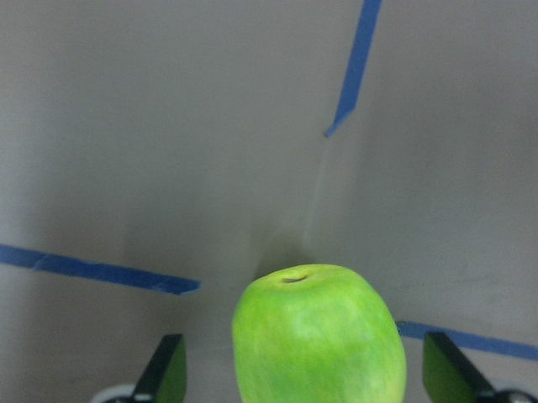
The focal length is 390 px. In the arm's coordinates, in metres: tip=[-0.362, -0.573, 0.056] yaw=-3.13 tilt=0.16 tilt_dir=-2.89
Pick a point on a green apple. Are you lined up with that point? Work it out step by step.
Green apple: at (319, 336)
Spot straight below the gripper: (301, 342)
Error right in the picture ~ 0.007 m
Error up in the picture ~ 0.003 m
Picture right, in the arm's axes = (cos(yaw), sin(yaw)) = (cos(-3.13), sin(-3.13)) = (-1.000, -0.012)
Picture up, in the arm's axes = (-sin(yaw), cos(yaw)) = (0.012, -1.000)
Move = error right * picture right + error up * picture up = 0.007 * (-1.000, -0.012) + 0.003 * (0.012, -1.000) = (-0.007, -0.003) m
Goal = tip + move = (-0.362, -0.573) + (-0.007, -0.003) = (-0.369, -0.576) m
Length of the move = sqrt((-0.007)**2 + (-0.003)**2) = 0.008 m
Lined up (within 0.02 m)? 0.008 < 0.02, so yes
